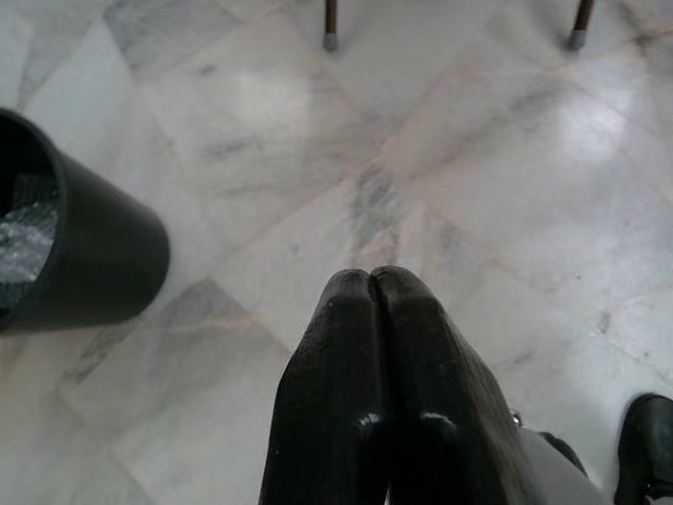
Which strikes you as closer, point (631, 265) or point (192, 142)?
point (631, 265)

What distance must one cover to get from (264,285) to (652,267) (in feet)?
1.90

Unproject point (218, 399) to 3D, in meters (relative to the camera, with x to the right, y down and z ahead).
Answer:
(-0.192, 0.234, 0.681)

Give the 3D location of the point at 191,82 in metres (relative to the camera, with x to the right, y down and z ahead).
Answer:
(-0.282, -0.325, 0.821)

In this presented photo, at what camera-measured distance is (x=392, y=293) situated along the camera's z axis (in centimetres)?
7.7

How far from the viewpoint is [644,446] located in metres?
0.56

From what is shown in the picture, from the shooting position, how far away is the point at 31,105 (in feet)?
2.83

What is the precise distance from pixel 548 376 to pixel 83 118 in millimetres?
943

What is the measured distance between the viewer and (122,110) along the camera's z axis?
2.734 ft

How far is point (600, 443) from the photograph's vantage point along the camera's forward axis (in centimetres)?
58.3

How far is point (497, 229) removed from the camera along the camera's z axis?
654mm

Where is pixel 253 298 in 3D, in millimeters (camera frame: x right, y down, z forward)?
(-138, 75, 697)

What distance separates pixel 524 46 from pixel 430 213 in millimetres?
322

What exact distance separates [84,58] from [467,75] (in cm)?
74.6

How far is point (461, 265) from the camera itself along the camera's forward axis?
0.65 meters

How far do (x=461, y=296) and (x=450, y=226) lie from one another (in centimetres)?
10.8

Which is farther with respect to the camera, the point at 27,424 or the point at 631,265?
the point at 27,424

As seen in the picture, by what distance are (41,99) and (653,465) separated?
119.9 cm

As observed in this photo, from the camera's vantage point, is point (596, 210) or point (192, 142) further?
point (192, 142)

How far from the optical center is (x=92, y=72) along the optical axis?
85.5 centimetres

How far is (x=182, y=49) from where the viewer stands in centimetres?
83.8
